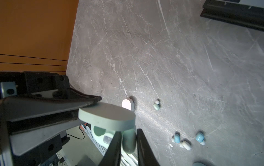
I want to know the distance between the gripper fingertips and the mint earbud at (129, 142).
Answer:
Estimated at 0.009 meters.
